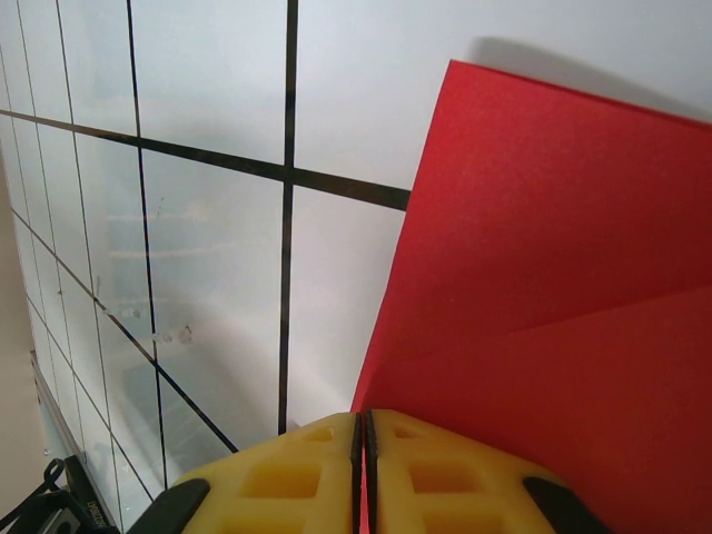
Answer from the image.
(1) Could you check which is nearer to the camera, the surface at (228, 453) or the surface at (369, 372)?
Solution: The surface at (369, 372)
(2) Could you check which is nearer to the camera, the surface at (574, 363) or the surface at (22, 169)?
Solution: The surface at (574, 363)
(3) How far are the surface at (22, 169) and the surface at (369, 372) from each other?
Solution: About 42 cm
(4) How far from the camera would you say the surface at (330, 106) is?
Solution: About 9 cm
